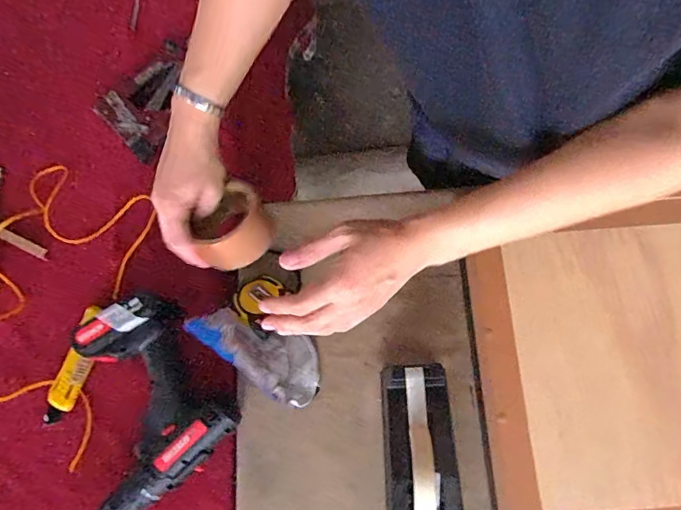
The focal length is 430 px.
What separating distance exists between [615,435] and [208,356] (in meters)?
0.491

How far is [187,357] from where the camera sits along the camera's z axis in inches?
21.12

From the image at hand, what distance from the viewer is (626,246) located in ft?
1.679

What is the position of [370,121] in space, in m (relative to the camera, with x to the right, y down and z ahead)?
(0.107, -0.428, 1.446)

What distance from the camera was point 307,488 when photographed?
0.483 meters

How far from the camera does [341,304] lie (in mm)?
389

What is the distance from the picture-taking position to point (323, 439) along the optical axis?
0.503m

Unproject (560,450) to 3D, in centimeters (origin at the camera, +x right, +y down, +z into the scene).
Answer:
(25.1, 22.2, 45.0)

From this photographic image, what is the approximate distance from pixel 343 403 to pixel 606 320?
1.117 feet

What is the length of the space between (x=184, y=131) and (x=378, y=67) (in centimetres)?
108.3

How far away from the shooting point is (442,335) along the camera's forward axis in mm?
536

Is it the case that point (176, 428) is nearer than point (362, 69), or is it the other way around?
point (176, 428)

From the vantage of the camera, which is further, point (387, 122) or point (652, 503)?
point (387, 122)

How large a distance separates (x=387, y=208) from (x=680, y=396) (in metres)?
0.442

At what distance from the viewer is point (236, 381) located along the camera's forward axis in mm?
551

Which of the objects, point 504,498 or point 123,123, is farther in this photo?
point 123,123

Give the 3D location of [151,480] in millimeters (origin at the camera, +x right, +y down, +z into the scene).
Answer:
(-201, 246, 480)

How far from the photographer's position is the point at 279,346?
0.544m

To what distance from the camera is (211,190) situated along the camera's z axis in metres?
0.492

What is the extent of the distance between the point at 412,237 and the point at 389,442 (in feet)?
0.717

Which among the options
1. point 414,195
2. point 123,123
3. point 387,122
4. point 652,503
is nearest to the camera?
point 652,503

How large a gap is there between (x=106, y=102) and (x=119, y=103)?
0.040 metres

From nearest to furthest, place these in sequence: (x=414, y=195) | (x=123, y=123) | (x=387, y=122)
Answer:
(x=414, y=195) < (x=123, y=123) < (x=387, y=122)
